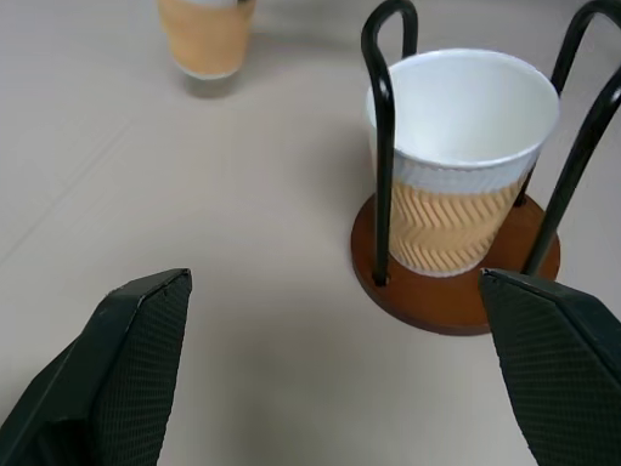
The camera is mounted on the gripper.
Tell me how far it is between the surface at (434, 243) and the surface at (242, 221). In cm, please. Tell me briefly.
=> From the surface at (434, 243) to the surface at (242, 221) it is 12.4 centimeters.
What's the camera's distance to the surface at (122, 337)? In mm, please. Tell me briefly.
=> The estimated depth of the surface at (122, 337) from the camera is 67 millimeters.
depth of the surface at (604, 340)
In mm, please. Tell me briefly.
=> Seen from the camera, the surface at (604, 340) lies at a depth of 69 millimeters.
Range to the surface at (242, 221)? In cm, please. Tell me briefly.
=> The distance between the lens and the surface at (242, 221) is 30.0 centimeters.
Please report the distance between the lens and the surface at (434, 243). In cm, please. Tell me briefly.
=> The surface at (434, 243) has a depth from the camera of 22.7 centimeters.
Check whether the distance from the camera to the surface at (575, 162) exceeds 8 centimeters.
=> Yes.
